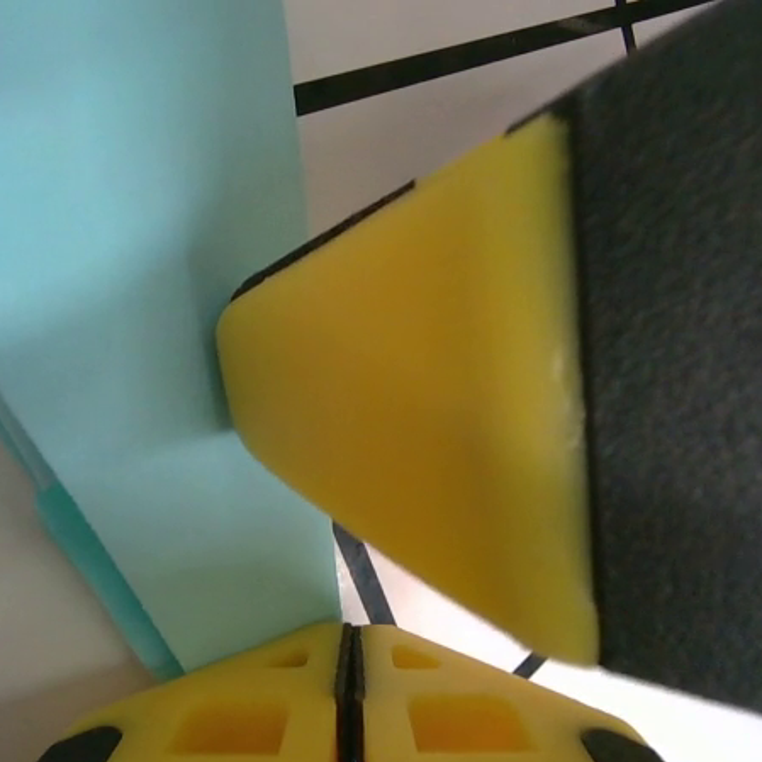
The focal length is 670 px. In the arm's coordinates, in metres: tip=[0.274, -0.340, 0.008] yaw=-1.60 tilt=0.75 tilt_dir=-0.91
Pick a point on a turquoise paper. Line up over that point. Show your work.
Turquoise paper: pixel (73, 170)
Going straight down, the gripper lands at: (337, 649)
Offset right in the picture ≈ -0.041 m
Offset up in the picture ≈ 0.055 m
Picture right, in the arm's axes = (cos(yaw), sin(yaw)) = (cos(-1.60), sin(-1.60)) = (-0.029, -1.000)
Picture up, in the arm's axes = (-sin(yaw), cos(yaw)) = (1.000, -0.029)
Move = offset right × picture right + offset up × picture up = -0.041 × (-0.029, -1.000) + 0.055 × (1.000, -0.029) = (0.056, 0.039) m
Goal = tip + move = (0.274, -0.340) + (0.056, 0.039) = (0.330, -0.301) m
Distance to move = √(0.056² + 0.039²) = 0.068 m
Lined up to begin with (within 0.02 m)? 0.068 ≥ 0.02, so no
